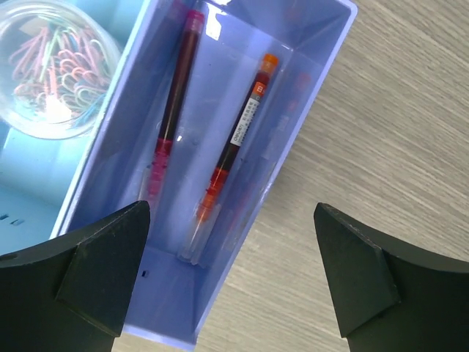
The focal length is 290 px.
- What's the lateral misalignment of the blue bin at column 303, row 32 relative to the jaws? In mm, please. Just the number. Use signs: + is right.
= 39
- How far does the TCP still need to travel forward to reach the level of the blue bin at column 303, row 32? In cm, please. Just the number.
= 7.7
